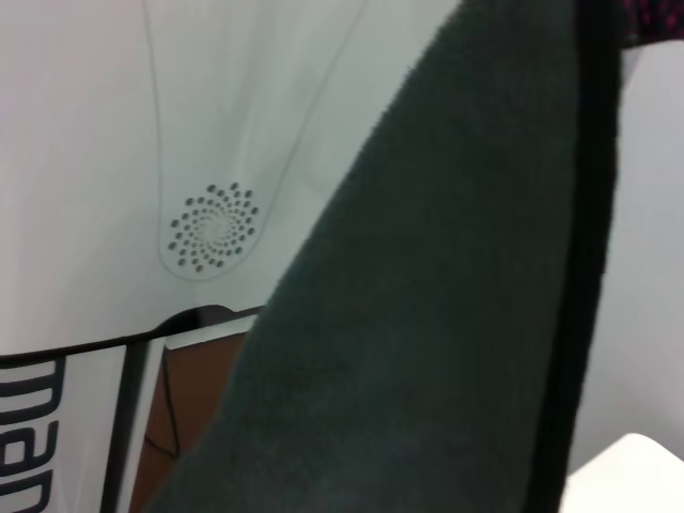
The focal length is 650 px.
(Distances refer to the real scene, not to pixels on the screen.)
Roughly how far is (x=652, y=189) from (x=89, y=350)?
0.595 metres

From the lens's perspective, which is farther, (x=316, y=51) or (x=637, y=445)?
(x=637, y=445)

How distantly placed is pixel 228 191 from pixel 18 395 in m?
0.202

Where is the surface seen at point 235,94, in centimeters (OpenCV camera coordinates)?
(-7.4, -10.7, 42.5)

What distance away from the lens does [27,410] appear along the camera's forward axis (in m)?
0.464

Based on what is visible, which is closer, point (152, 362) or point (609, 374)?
point (152, 362)

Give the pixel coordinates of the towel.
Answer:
(428, 322)

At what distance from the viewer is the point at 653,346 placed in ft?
2.509

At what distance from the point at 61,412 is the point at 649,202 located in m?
0.631

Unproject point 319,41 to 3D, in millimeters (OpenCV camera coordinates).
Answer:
(-20, -147, 441)

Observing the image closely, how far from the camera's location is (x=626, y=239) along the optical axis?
76.4 centimetres

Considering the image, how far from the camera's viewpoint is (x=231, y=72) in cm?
41.4

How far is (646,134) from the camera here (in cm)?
70.2

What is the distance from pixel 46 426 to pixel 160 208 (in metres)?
0.189

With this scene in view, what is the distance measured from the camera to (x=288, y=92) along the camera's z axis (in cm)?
44.8

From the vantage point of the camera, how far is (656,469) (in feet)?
2.334

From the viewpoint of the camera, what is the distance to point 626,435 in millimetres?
757

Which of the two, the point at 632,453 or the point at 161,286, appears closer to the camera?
the point at 161,286
